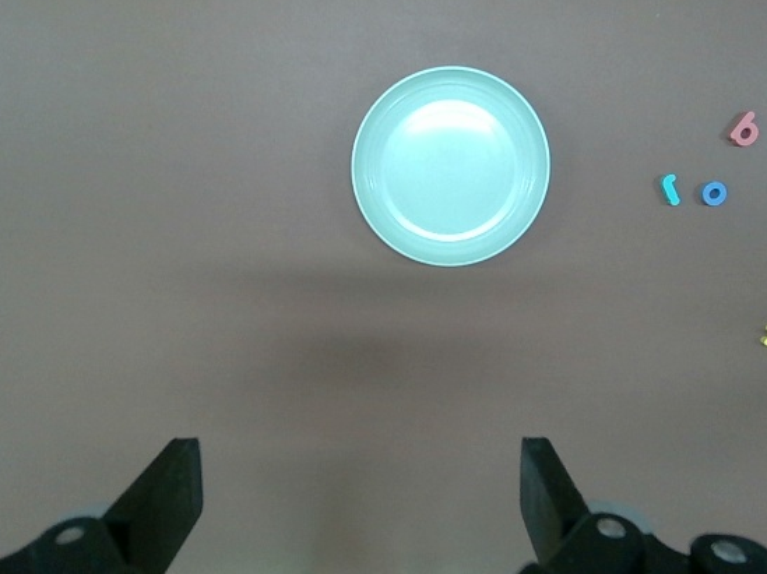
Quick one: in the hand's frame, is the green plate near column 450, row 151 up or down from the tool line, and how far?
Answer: up 12.3 centimeters
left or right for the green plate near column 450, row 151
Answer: right
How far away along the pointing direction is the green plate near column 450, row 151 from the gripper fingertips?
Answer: approx. 40.3 centimeters
